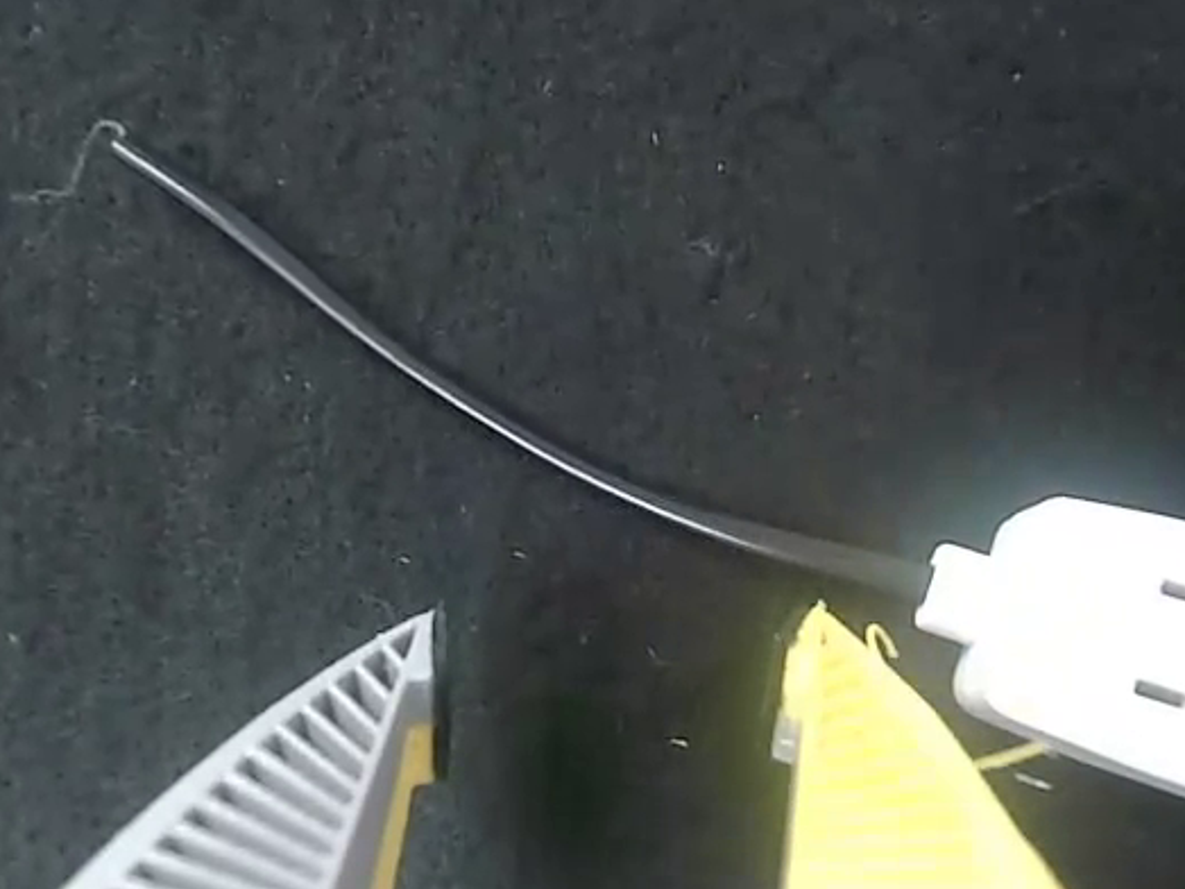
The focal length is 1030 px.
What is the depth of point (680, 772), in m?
0.13
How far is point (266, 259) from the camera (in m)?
0.15
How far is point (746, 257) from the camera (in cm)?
14.7
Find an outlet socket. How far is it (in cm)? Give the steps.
Pixel: (1127, 649)
Edges: (1094, 763), (1172, 517)
Size in the image = sqrt((1172 - 1094)**2 + (763 - 517)**2) = 258 px
Physical size ~ 2.9 cm
Distance from the camera = focal length * physical size / size in the image = 1030 * 2.9 / 258 = 11.6 cm
